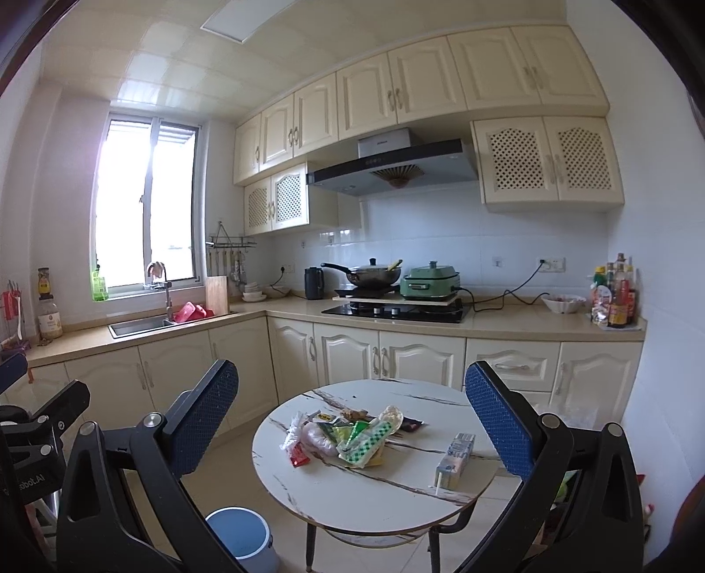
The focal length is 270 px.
1. does pixel (277, 184) sit further than 9 feet away from the lens
no
2. Going by depth from the camera, is the carton at (456, 459) the nearer one relative to pixel (318, 211)?
yes
3. Let me know the depth of pixel (391, 133). No need to be exact. Say it as you would aloud.
four feet
4. which one is more distant pixel (335, 337) or pixel (438, 430)
pixel (335, 337)
